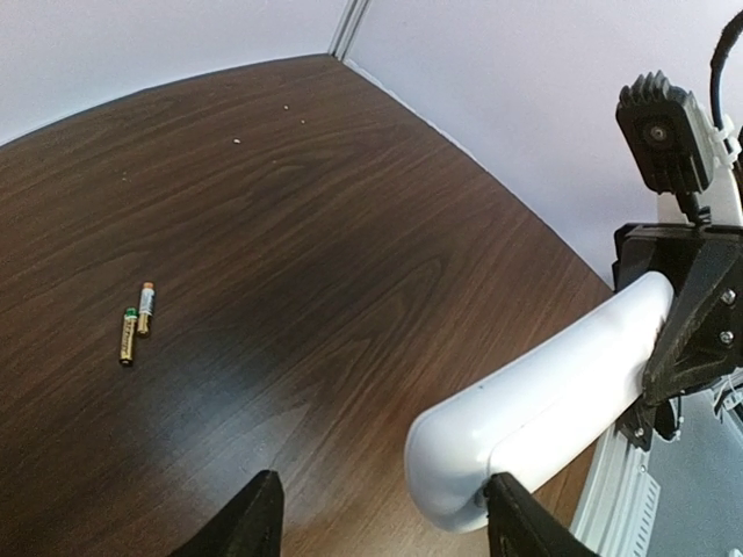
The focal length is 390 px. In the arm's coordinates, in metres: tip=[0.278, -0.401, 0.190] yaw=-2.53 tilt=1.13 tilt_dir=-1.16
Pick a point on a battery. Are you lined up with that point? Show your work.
Battery: at (130, 316)
Spot straight below the gripper: (280, 522)
Offset right in the picture ≈ -0.135 m
Offset up in the picture ≈ 0.121 m
Picture right, in the arm's axes = (cos(yaw), sin(yaw)) = (cos(-2.53), sin(-2.53)) = (-0.819, -0.574)
Picture up, in the arm's axes = (-sin(yaw), cos(yaw)) = (0.574, -0.819)
Move = offset right · picture right + offset up · picture up = -0.135 · (-0.819, -0.574) + 0.121 · (0.574, -0.819) = (0.180, -0.022) m
New position = tip + move = (0.278, -0.401) + (0.180, -0.022) = (0.458, -0.423) m
Length of the move = √(0.180² + (-0.022)²) = 0.181 m
Lined up (within 0.02 m)? 0.181 ≥ 0.02, so no
